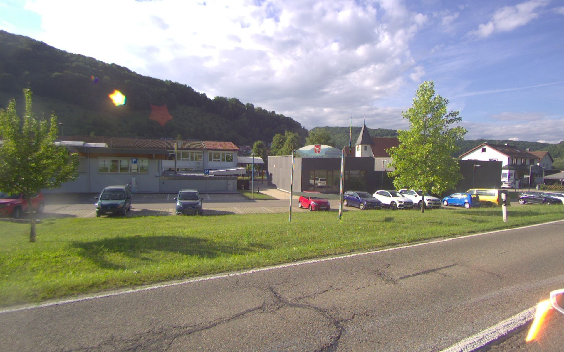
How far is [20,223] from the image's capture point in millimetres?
14341

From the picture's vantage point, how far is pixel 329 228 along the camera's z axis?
10129 millimetres

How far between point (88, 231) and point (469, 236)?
14.0 meters

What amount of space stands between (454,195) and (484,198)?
3028 millimetres

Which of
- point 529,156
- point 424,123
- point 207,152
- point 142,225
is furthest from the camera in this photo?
point 529,156

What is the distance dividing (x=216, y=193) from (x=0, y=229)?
20824 mm

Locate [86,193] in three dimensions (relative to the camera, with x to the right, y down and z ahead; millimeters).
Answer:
(-19815, 1513, 29003)

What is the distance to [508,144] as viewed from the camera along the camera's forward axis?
77.0m

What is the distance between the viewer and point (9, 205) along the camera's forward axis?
16269mm

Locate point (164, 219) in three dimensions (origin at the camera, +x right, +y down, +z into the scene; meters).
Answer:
(-6.74, 2.25, 16.27)

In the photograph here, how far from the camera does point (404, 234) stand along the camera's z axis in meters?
7.54

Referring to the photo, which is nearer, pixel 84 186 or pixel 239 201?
pixel 239 201

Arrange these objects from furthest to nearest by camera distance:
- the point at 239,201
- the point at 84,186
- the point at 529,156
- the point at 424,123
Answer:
the point at 529,156 > the point at 84,186 > the point at 239,201 > the point at 424,123

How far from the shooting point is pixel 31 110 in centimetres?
902

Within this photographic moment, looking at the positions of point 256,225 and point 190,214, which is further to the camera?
point 190,214

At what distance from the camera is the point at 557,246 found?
660 cm

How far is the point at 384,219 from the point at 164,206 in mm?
17373

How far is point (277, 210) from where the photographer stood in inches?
845

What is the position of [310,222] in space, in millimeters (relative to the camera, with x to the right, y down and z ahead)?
(1045, 1696, 11467)

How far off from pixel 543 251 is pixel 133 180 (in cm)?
3386

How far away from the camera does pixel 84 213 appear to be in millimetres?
18465

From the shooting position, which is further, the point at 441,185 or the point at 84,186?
the point at 84,186

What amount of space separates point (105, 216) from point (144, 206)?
16.2 ft
